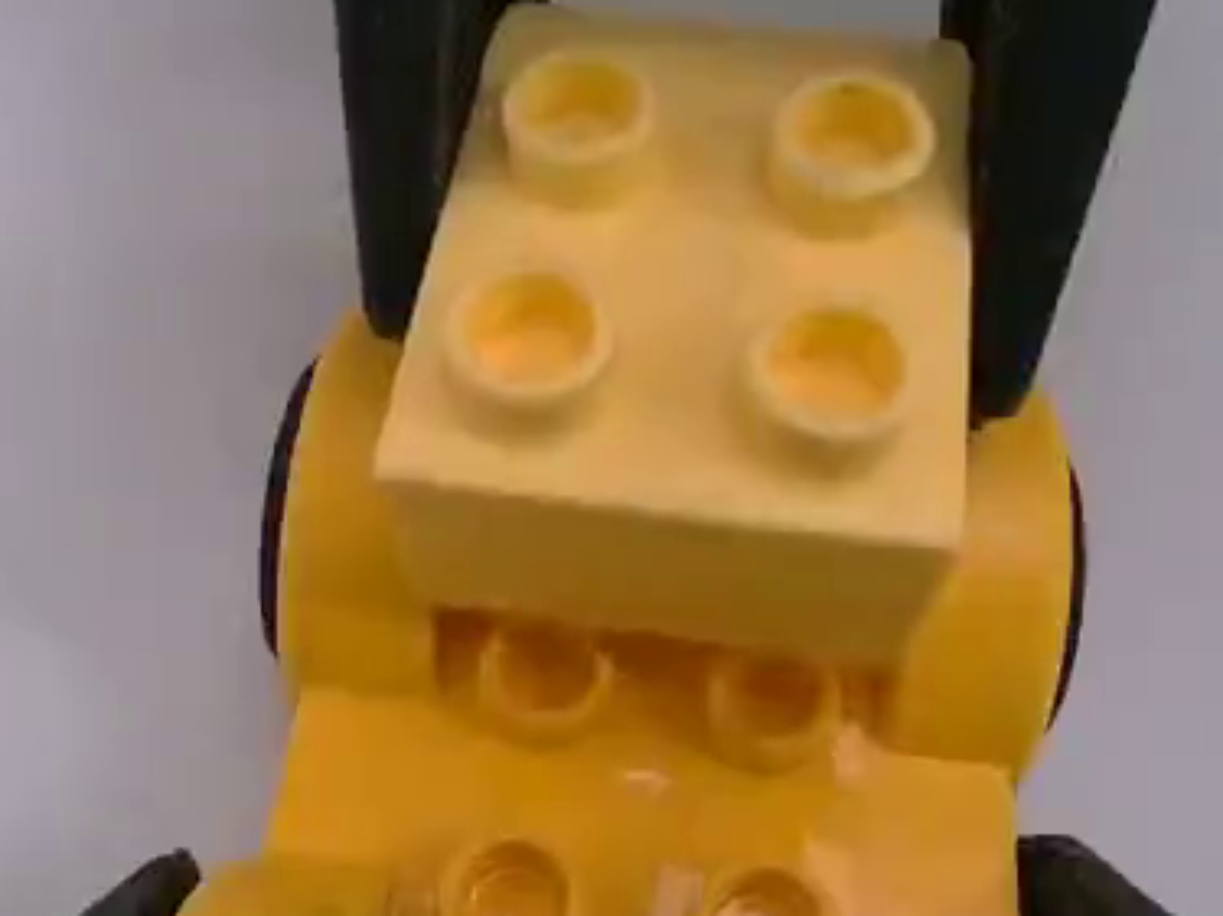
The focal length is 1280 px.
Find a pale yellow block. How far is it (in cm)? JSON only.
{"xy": [670, 311], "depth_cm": 7.6}
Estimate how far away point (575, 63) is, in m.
0.082
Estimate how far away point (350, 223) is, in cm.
13.8
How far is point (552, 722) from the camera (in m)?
0.084
